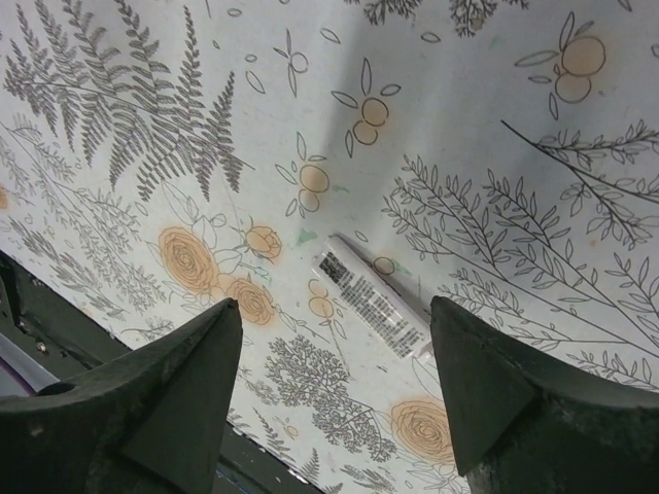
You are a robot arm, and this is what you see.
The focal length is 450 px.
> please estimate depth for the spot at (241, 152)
About 7.2 in
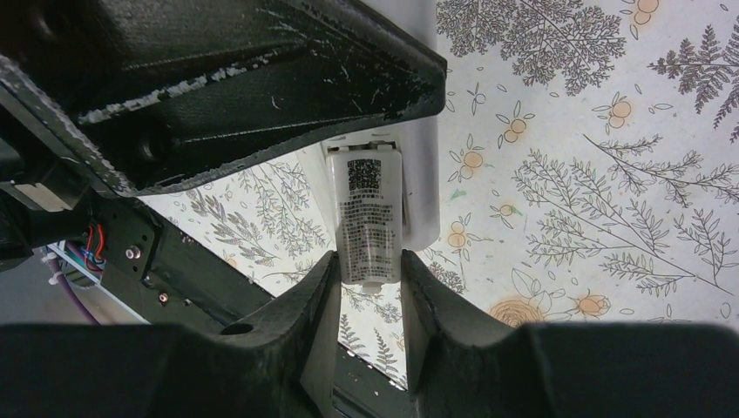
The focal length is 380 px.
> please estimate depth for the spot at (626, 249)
About 9.9 in
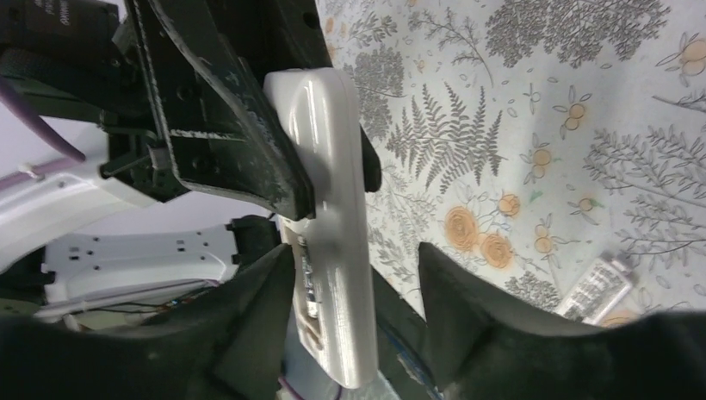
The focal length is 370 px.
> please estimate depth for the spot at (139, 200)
About 11.9 in
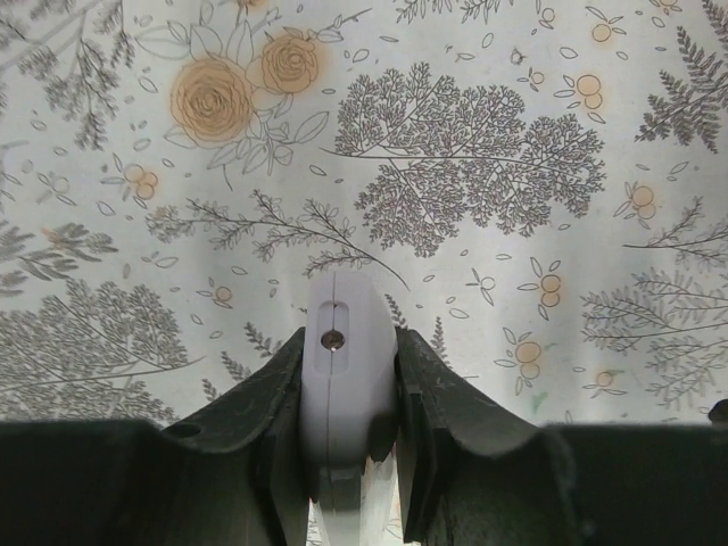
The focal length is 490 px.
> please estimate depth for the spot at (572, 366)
About 9.8 in
